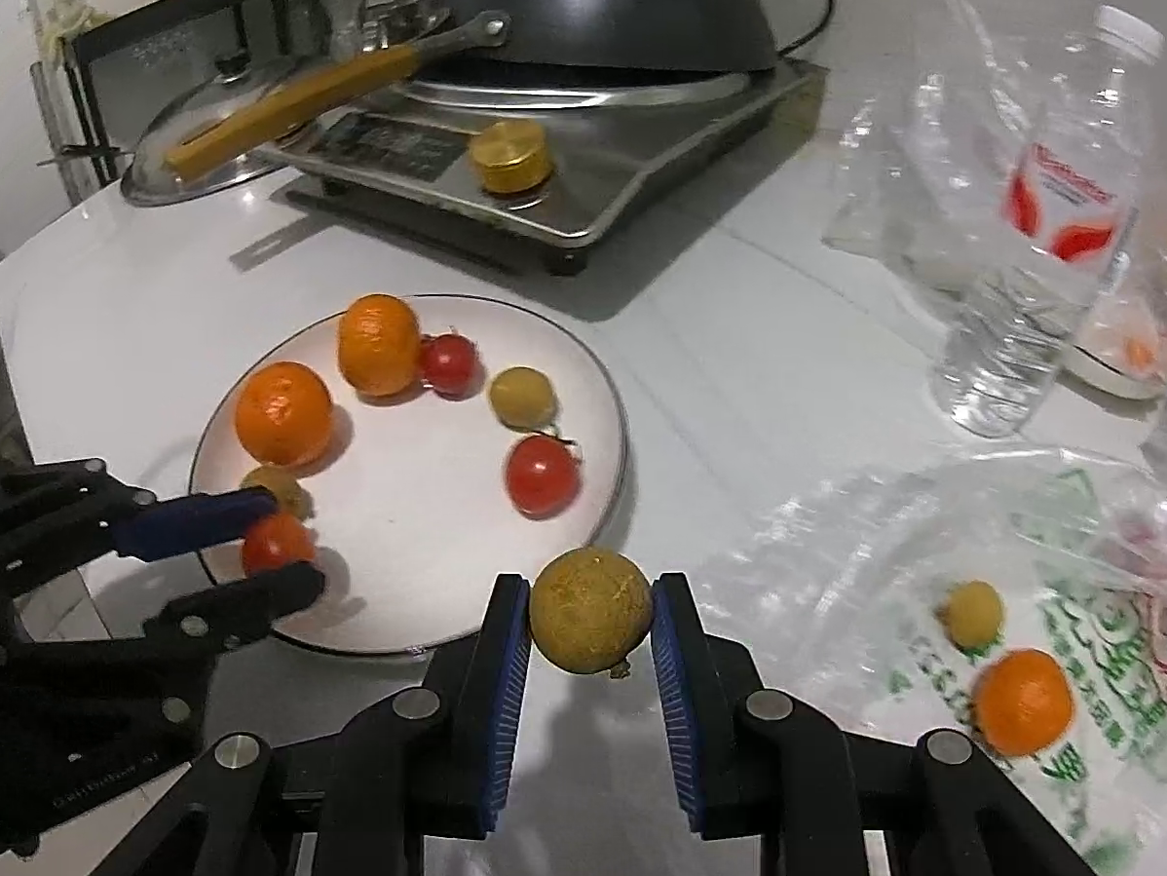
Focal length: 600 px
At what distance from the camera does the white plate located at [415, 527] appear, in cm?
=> 22.1 cm
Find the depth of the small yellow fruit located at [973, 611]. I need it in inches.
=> 7.3 in
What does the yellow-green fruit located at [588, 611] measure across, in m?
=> 0.023 m
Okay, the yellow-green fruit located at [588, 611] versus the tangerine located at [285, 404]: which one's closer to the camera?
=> the yellow-green fruit
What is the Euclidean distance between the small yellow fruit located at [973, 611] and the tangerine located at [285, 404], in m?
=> 0.276 m
